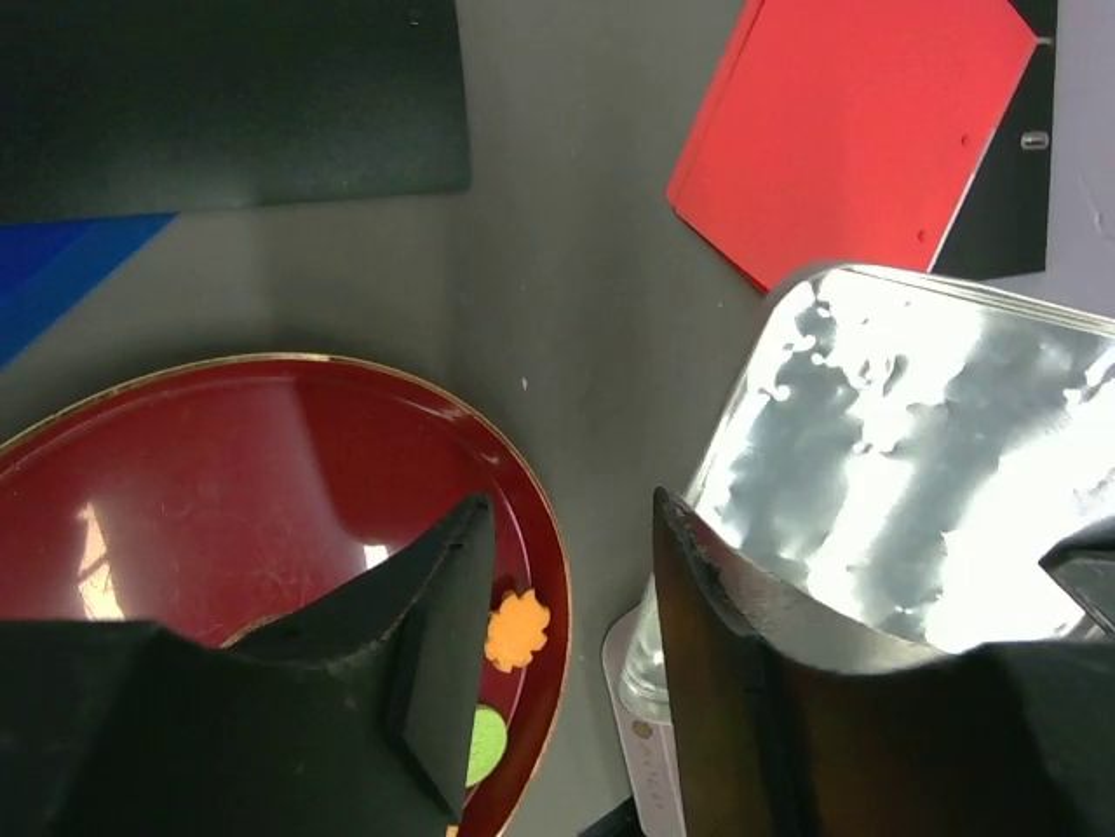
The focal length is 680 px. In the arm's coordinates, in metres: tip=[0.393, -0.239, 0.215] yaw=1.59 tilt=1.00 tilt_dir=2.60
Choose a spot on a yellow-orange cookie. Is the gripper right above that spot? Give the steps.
Yellow-orange cookie: pixel (516, 626)
Going straight down, the gripper lands at: (298, 438)
Gap right in the picture ≈ 0.109 m
Gap up in the picture ≈ -0.109 m
Picture right, in the arm's axes = (cos(yaw), sin(yaw)) = (cos(1.59), sin(1.59)) = (-0.019, 1.000)
Picture up, in the arm's axes = (-sin(yaw), cos(yaw)) = (-1.000, -0.019)
Move = gap right · picture right + gap up · picture up = 0.109 · (-0.019, 1.000) + (-0.109) · (-1.000, -0.019) = (0.107, 0.111) m
Target = tip + move = (0.393, -0.239) + (0.107, 0.111) = (0.500, -0.128) m
Length of the move = √(0.107² + 0.111²) = 0.154 m
Lined up (within 0.02 m)? 0.154 ≥ 0.02, so no
